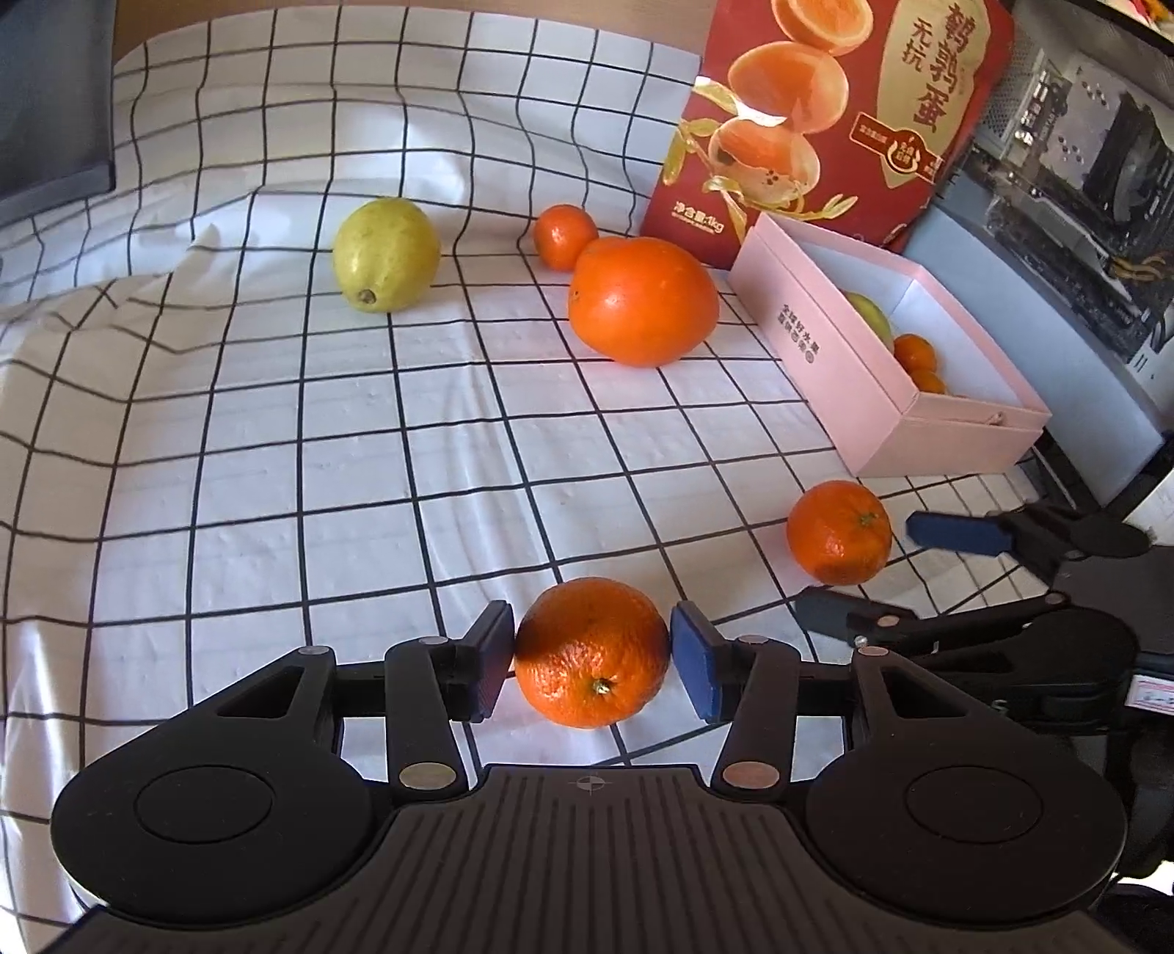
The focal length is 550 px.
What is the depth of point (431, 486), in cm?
21.8
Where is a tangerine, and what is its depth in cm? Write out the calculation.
Position in the image: (591, 654)
Endpoints: (517, 641), (667, 665)
Span in the image = sqrt((667 - 517)**2 + (665 - 641)**2) = 152 px
Physical span ~ 3.9 cm
Distance from the camera = focal length * physical span / span in the image = 550 * 3.9 / 152 = 14.1 cm
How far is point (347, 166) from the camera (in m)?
0.28
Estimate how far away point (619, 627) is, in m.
0.13
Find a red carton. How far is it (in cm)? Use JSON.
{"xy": [829, 125], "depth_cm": 30.9}
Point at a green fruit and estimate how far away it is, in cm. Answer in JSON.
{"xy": [873, 320], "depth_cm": 29.8}
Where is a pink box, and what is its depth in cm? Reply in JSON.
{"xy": [829, 346], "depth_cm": 30.0}
